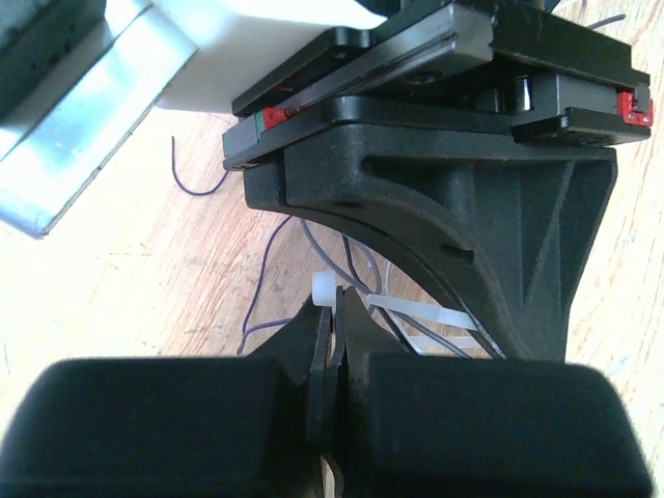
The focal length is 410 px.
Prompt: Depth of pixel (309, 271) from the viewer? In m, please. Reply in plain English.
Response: Pixel (309, 271) lies at roughly 0.246m from the camera.

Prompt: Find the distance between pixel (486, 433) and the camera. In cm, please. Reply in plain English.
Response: The distance from the camera to pixel (486, 433) is 3.0cm.

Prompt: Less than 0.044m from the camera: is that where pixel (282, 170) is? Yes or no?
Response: no

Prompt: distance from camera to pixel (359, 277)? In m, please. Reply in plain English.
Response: Pixel (359, 277) appears at a camera distance of 0.230m.

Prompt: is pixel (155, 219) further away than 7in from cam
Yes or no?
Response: yes

